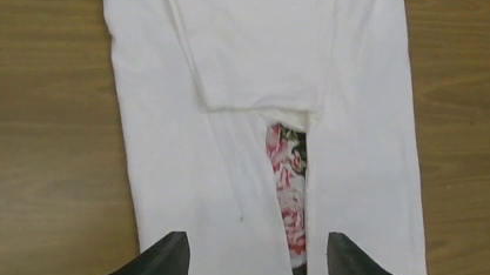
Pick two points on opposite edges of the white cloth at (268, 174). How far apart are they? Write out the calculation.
Physical size ~ 25.7 cm
Endpoints: (132, 186), (416, 163)
Size in the image = sqrt((416 - 132)**2 + (186 - 163)**2) = 285 px
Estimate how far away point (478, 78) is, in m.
0.476
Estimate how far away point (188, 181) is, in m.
0.364
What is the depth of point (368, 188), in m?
0.416
